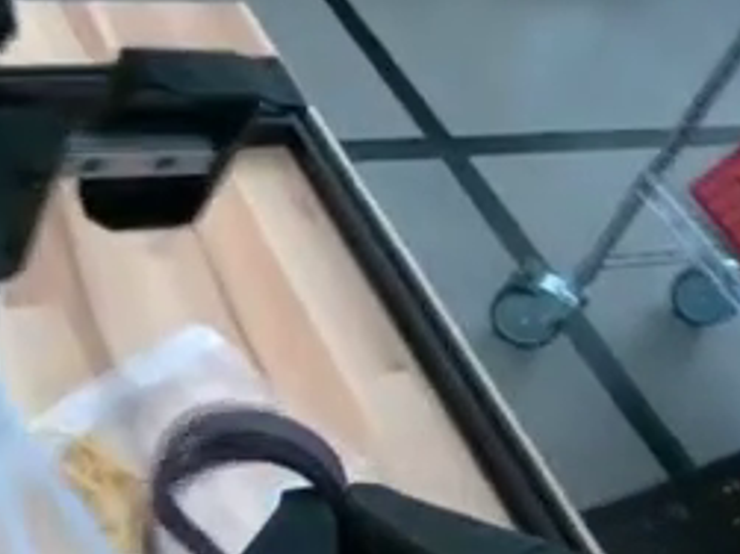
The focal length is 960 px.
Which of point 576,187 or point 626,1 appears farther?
point 626,1

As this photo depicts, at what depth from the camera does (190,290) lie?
56.0 centimetres

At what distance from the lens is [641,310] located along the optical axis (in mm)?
1921

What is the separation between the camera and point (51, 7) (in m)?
0.718

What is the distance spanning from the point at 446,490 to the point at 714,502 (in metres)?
0.365

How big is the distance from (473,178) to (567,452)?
71.0cm

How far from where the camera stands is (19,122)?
0.197m

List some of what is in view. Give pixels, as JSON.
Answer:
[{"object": "dark band", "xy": [237, 449]}]

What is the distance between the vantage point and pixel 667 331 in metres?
1.904

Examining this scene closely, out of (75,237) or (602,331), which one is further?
(602,331)

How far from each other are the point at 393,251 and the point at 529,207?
1.470 metres

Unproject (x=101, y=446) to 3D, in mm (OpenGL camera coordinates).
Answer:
(-134, -84, -460)

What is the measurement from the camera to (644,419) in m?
1.694

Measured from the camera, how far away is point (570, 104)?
2461mm

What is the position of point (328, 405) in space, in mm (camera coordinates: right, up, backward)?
(-24, -72, -531)

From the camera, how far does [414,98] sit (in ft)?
7.340

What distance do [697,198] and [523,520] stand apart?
1051 millimetres

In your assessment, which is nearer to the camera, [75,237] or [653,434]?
[75,237]
